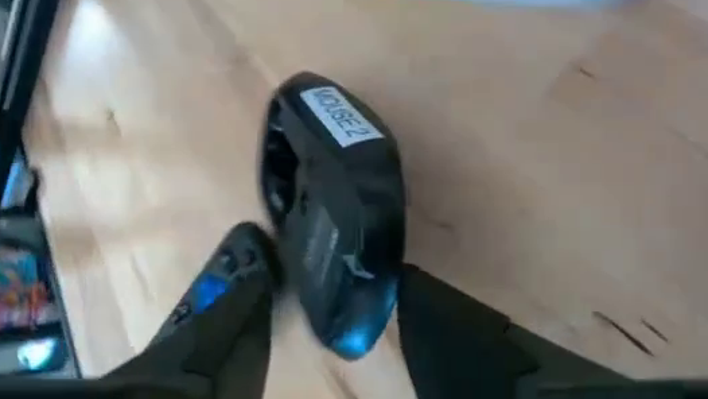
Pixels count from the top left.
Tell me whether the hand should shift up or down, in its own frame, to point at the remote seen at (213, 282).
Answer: Go down.
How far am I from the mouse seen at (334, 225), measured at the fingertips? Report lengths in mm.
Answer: I'd put it at 18 mm.
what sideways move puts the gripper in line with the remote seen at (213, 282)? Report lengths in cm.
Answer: I'd say 5.1 cm to the left.
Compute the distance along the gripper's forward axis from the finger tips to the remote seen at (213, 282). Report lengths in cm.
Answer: Around 8.8 cm to go.
